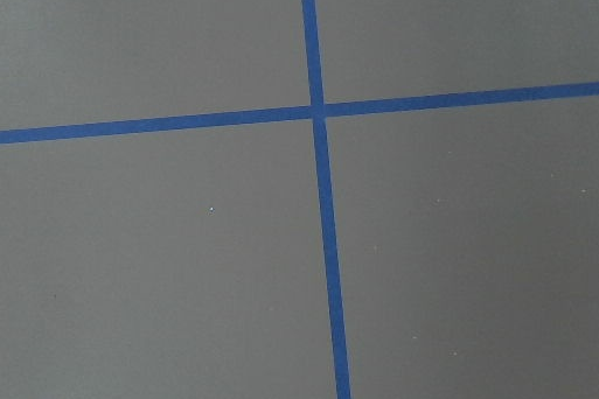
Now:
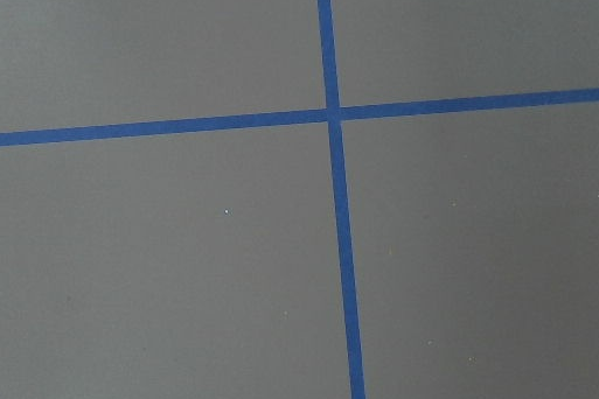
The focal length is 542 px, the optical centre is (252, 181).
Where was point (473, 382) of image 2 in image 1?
[458, 377]
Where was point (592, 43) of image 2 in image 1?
[576, 39]
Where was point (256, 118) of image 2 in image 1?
[241, 115]
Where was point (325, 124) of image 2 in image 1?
[309, 121]
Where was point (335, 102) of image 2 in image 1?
[320, 99]
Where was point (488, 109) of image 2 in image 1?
[472, 105]
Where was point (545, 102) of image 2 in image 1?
[530, 97]
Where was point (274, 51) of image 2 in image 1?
[259, 49]
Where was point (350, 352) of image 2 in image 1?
[335, 348]
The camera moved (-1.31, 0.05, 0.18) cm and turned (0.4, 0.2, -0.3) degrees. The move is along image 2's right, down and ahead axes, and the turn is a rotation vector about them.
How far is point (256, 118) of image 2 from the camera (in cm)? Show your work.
Match in image 1: (241, 115)
Lens distortion: small
Corrected for the turn = (241, 115) rotated by (-0.4, -0.2, 0.3) degrees = (239, 119)
Disparity in x = 239 - 256 = -17 px
Pixels from centre = 239 - 252 = -13 px
Depth = (focal length * move right - pixels from centre * move ahead) / disparity = (542 * (-1.31) - (-13) * 0.18) / (-17) = (-710.02 - (-2.34)) / (-17) = -707.68 / (-17) = 41.6 cm
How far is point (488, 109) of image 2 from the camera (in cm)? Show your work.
Match in image 1: (472, 105)
Lens distortion: small
Corrected for the turn = (472, 105) rotated by (-0.4, -0.2, 0.3) degrees = (470, 110)
Disparity in x = 470 - 488 = -18 px
Pixels from centre = 470 - 252 = 218 px
Depth = (focal length * move right - pixels from centre * move ahead) / disparity = (542 * (-1.31) - 218 * 0.18) / (-18) = (-710.02 - 39.24) / (-18) = -749.26 / (-18) = 41.6 cm
